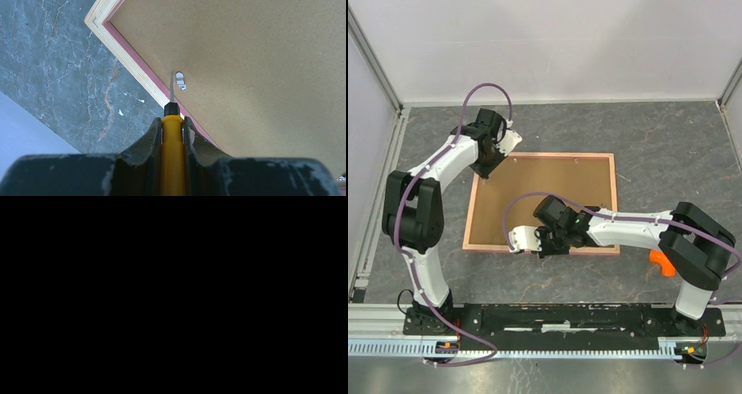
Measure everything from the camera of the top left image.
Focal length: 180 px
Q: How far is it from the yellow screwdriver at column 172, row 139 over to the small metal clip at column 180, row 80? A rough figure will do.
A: 93 millimeters
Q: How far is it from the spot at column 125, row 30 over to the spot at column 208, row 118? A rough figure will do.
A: 134 millimeters
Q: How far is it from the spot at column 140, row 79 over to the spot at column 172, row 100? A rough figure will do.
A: 62 millimeters
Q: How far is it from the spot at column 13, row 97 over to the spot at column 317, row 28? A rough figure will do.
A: 443 millimeters
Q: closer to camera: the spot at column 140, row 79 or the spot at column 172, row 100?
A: The spot at column 172, row 100
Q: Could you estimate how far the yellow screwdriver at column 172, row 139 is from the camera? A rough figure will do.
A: 111 millimeters
